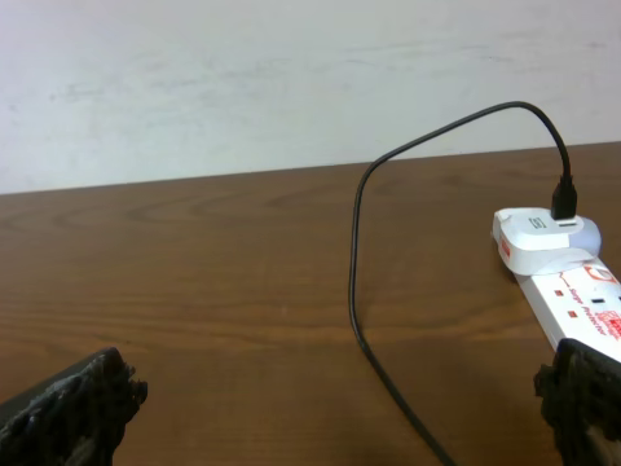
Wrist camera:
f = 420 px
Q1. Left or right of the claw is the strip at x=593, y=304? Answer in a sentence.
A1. With the gripper as reference, the strip at x=593, y=304 sits to the right.

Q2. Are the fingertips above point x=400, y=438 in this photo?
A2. Yes.

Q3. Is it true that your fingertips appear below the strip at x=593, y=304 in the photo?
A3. Yes.

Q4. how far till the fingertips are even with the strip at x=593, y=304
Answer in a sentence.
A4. The remaining forward travel before the fingers are even with the strip at x=593, y=304 is 0.179 meters.

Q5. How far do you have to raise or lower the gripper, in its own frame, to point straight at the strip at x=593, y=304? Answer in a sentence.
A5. The TCP, moving up or down in the end effector's frame to center on the strip at x=593, y=304, needs to go 0.100 meters down.

